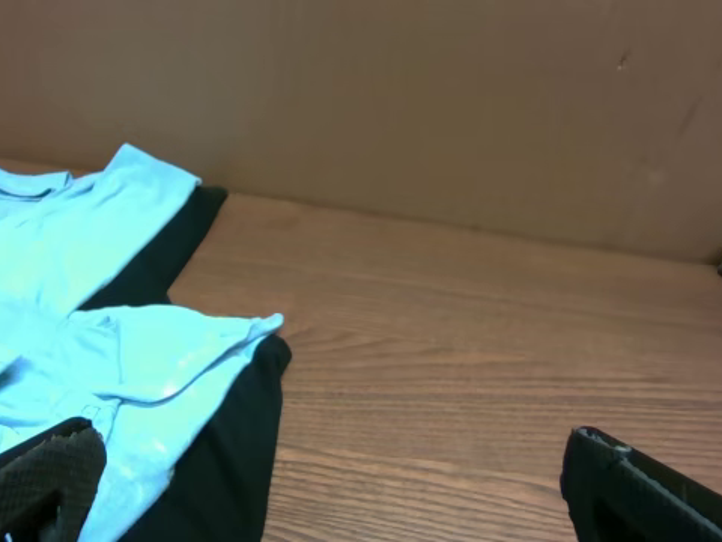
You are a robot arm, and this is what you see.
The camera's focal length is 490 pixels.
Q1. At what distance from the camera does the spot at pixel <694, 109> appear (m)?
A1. 0.54

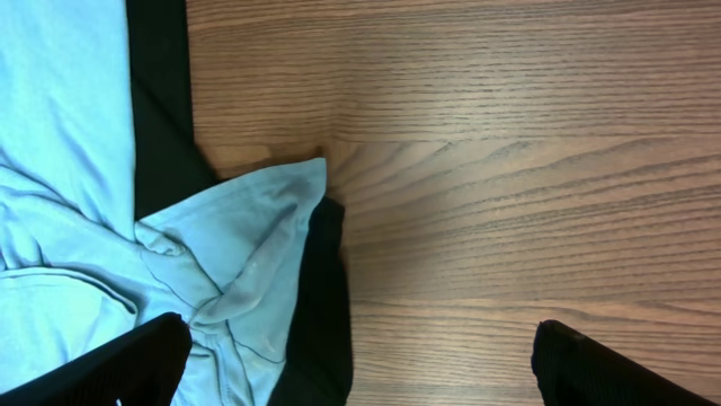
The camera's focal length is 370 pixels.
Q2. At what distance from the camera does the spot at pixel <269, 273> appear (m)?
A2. 0.27

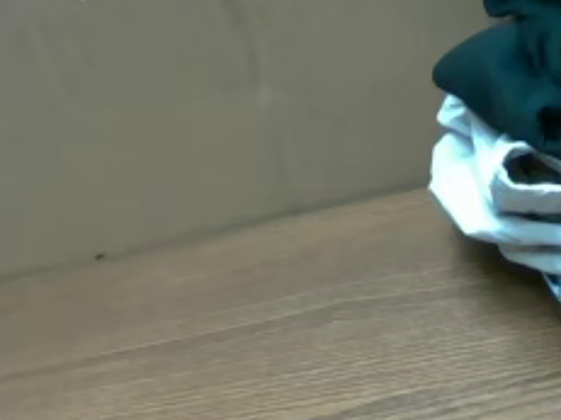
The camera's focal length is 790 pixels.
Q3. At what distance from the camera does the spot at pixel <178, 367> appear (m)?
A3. 0.49

